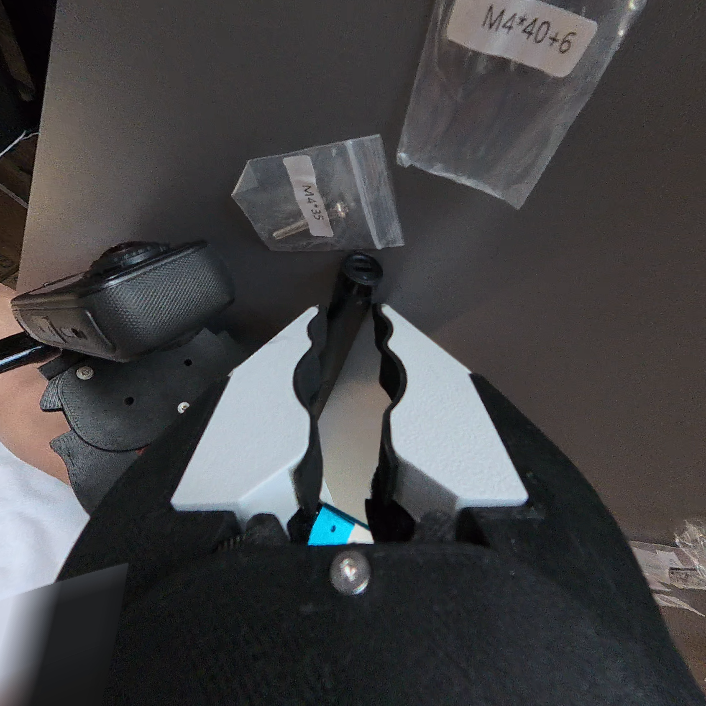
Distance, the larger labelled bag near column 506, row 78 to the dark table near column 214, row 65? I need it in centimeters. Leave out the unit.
8.4

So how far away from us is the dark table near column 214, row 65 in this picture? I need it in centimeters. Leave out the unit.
9.7

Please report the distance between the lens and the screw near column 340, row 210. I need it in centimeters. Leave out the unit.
11.8

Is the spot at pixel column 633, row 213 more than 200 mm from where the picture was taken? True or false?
False

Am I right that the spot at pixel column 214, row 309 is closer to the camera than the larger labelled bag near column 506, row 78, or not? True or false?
False

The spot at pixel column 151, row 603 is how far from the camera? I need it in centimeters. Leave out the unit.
4.9

